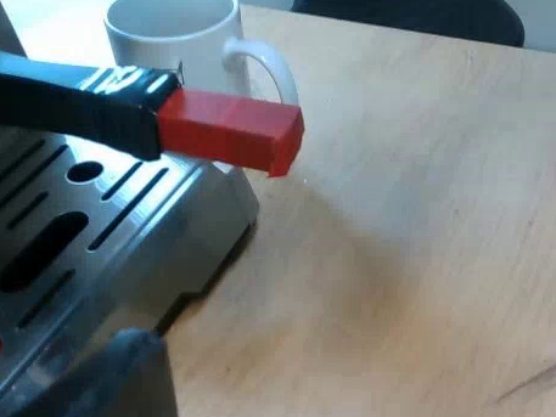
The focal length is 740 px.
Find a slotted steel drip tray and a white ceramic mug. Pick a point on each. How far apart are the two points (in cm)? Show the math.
Slotted steel drip tray: pixel (95, 238), depth ≈ 35.3 cm
White ceramic mug: pixel (195, 48), depth ≈ 43.1 cm
Difference in the image plane ≈ 11.2 cm
Depth difference = 43.1 - 35.3 = 7.8 cm
Straight-line distance = sqrt(difference in the image plane^2 + depth difference^2) = sqrt(11.2^2 + 7.8^2) = 13.6 cm
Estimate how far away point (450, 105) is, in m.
0.54
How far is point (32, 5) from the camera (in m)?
0.67
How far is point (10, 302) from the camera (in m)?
0.32
